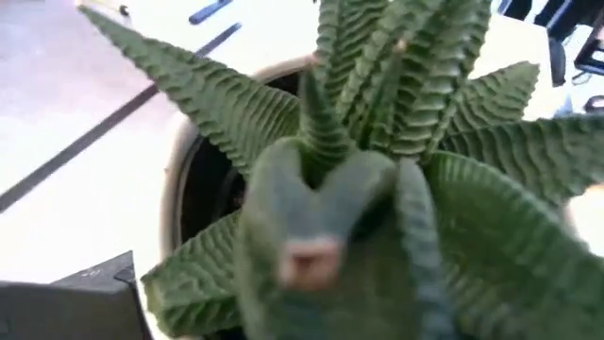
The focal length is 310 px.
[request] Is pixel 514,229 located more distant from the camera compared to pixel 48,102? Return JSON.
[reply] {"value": false}
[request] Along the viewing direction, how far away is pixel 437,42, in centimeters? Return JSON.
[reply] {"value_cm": 7.2}
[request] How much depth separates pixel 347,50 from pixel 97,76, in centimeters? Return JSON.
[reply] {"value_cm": 128.4}
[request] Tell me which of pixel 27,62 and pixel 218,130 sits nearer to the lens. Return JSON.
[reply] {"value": "pixel 218,130"}
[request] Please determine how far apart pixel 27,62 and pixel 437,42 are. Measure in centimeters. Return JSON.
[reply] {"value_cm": 188.2}
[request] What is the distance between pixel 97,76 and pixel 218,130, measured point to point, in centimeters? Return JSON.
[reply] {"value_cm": 162.4}
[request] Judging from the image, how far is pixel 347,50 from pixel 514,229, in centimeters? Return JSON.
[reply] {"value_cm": 5.7}
